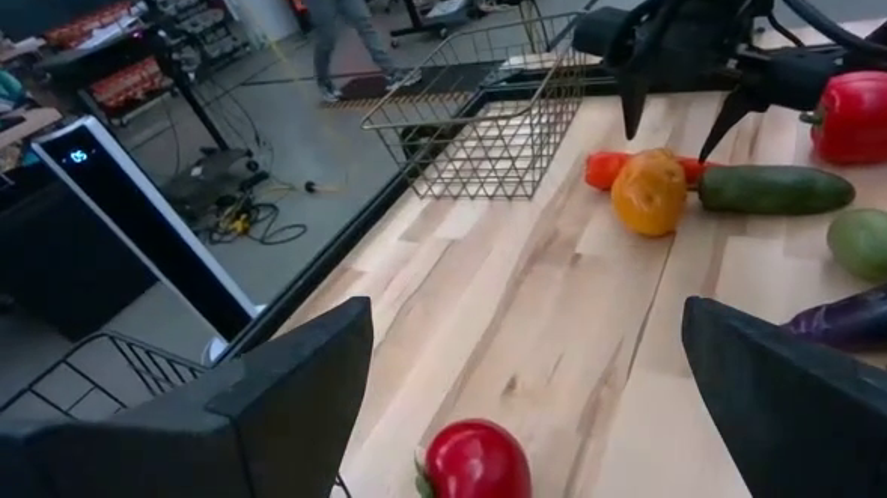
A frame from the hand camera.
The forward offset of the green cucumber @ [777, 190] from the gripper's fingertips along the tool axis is 0.318 m.
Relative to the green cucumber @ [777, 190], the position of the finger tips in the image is lower.
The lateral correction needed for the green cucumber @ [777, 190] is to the right.
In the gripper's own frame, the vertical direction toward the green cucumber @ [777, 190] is down.
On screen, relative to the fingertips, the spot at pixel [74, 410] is lower.
